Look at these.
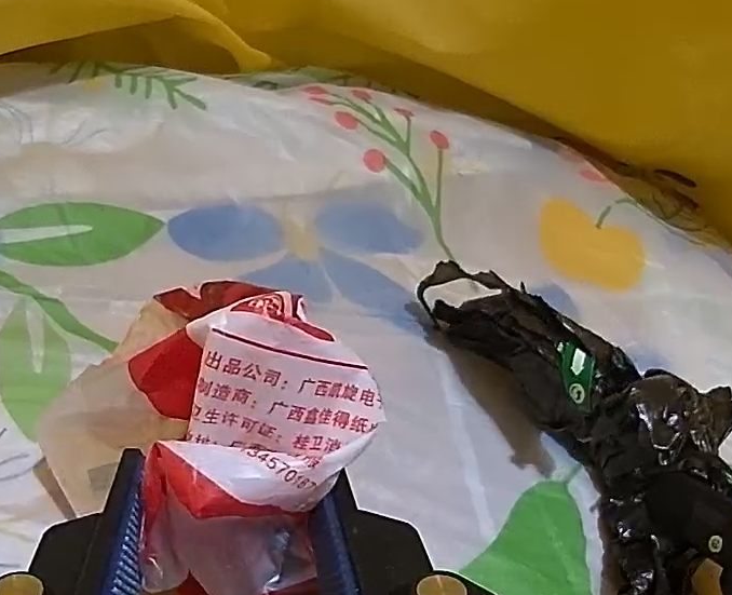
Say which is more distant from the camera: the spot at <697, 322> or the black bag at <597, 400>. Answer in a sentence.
The spot at <697, 322> is further away.
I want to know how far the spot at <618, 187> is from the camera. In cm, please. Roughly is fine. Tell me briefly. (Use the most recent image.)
About 38 cm from the camera.
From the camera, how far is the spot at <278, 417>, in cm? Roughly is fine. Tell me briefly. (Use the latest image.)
10 cm from the camera.
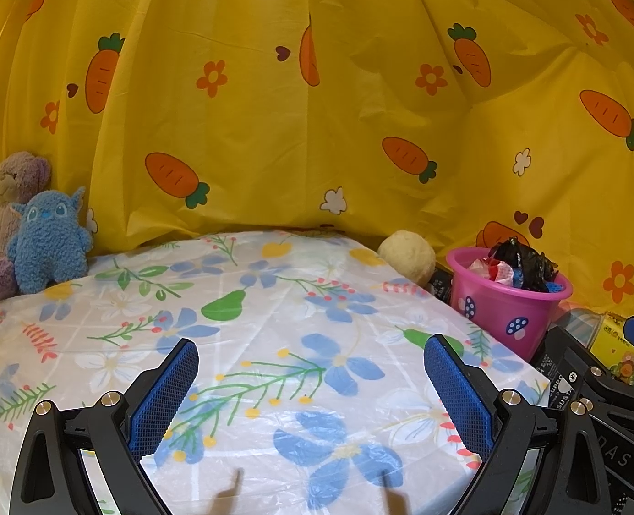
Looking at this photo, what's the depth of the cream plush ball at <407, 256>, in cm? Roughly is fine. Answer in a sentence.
It's roughly 59 cm from the lens.
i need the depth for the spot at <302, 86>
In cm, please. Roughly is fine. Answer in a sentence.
It's roughly 44 cm from the lens.
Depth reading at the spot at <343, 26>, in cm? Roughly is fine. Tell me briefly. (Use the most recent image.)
Approximately 48 cm.
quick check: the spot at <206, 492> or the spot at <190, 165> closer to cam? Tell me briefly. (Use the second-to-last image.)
Looks like the spot at <206, 492>.
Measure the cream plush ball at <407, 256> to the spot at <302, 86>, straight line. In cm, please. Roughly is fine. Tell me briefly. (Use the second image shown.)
Somewhere around 41 cm.
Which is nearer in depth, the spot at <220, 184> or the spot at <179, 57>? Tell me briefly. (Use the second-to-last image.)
the spot at <220, 184>
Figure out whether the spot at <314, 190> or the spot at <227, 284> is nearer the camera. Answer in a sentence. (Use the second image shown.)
The nearer one is the spot at <227, 284>.
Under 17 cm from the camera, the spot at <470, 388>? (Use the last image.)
yes
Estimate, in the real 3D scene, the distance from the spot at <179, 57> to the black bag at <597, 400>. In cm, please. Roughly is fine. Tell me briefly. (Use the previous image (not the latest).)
Approximately 24 cm.
